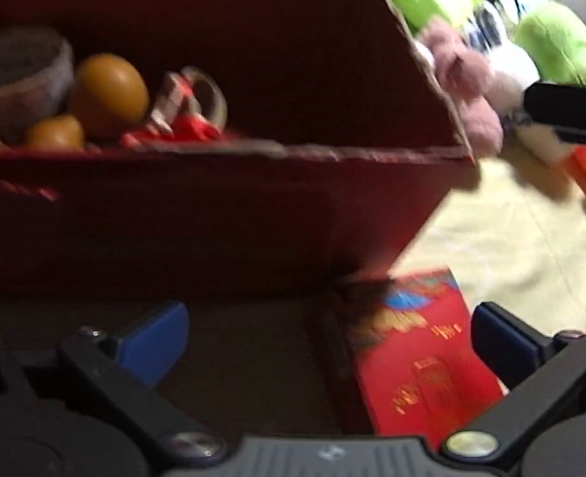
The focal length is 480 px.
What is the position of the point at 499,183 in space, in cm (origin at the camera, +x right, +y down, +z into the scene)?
(18.2, -4.7, 38.8)

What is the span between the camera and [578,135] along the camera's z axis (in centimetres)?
16.1

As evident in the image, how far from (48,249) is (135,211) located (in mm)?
55

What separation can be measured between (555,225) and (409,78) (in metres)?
0.228

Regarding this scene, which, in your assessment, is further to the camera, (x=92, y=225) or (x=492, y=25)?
(x=492, y=25)

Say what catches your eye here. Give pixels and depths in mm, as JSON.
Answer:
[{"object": "tape roll", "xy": [16, 73], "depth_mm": 309}, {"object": "red cardboard box", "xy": [142, 213], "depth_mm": 191}, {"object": "red envelope", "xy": [416, 359], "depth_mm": 235}]

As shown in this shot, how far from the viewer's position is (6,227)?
18.3 centimetres

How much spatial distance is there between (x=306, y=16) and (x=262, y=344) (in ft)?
0.767

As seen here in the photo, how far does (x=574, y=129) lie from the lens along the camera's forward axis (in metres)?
0.159

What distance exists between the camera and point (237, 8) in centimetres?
31.0

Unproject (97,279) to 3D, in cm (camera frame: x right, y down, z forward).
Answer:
(-10.3, 2.3, 23.4)

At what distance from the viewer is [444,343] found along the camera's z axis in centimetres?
24.3

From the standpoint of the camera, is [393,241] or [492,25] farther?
[492,25]

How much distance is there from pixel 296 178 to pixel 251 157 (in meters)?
0.023

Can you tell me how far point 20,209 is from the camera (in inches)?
6.85

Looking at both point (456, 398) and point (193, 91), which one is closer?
point (456, 398)

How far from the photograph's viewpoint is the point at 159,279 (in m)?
0.242

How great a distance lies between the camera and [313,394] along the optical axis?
254 millimetres
